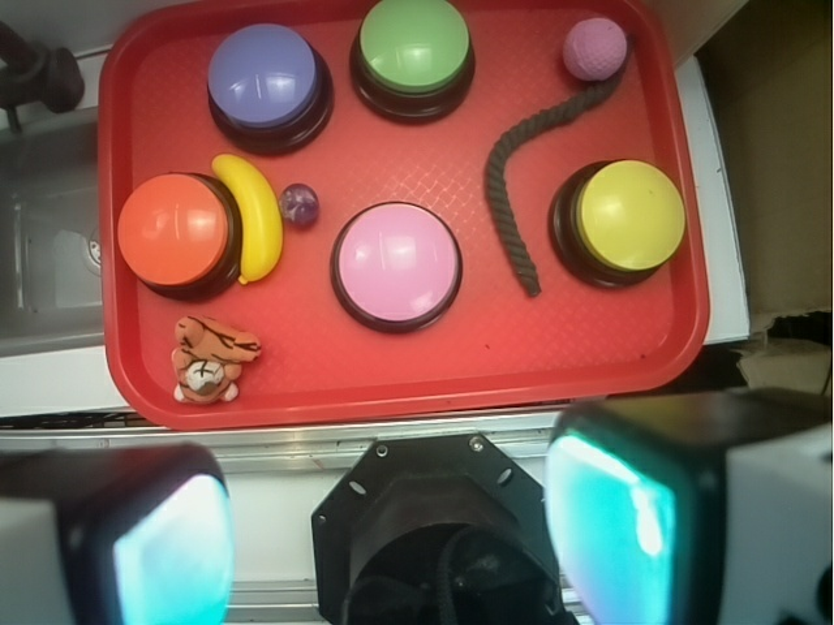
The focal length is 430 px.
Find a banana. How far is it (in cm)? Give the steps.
Location: (256, 215)
Opposite edges: (238, 157), (266, 274)
Size in pixels = sqrt((266 - 238)^2 + (274 - 157)^2) = 120 px
Real size: about 7.9 cm
Distance = focal length * real size / size in pixels = 430 * 7.9 / 120 = 28.3 cm
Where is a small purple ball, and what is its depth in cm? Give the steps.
Location: (300, 203)
Opposite edges: (299, 184), (299, 228)
Size in pixels = 228 - 184 = 44 px
Real size: about 2.8 cm
Distance = focal length * real size / size in pixels = 430 * 2.8 / 44 = 27.4 cm
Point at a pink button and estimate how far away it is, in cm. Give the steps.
Location: (396, 264)
Opposite edges: (396, 202), (396, 332)
Size in pixels = 332 - 202 = 130 px
Real size: about 8.1 cm
Distance = focal length * real size / size in pixels = 430 * 8.1 / 130 = 26.8 cm
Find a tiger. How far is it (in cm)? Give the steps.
Location: (210, 357)
Opposite edges: (210, 403), (219, 321)
Size in pixels = sqrt((219 - 210)^2 + (403 - 321)^2) = 82 px
Real size: about 5.2 cm
Distance = focal length * real size / size in pixels = 430 * 5.2 / 82 = 27.3 cm
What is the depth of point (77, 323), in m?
0.30
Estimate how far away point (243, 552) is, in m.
0.29
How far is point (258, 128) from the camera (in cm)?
27.1
